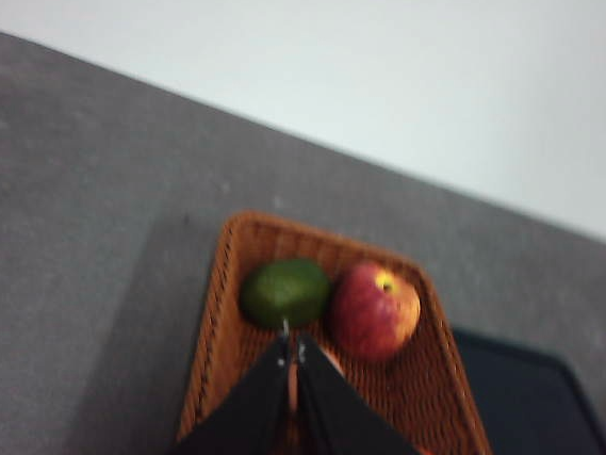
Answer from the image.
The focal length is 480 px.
- the red-yellow apple at (374, 313) aperture needed (mm): 67
- range to the brown woven wicker basket at (419, 390) (mm): 374
